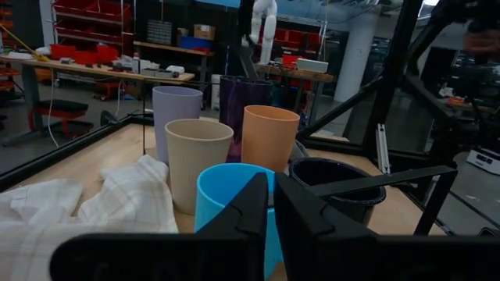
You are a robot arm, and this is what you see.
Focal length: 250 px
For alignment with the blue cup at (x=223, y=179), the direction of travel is left.
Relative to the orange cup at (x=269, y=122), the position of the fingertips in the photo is lower.
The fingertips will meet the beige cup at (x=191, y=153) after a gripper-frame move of 8 centimetres to the left, 5 centimetres down and 17 centimetres forward.
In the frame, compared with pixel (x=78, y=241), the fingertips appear higher.
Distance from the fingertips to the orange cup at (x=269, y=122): 21 centimetres.
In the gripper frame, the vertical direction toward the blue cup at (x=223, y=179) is down.
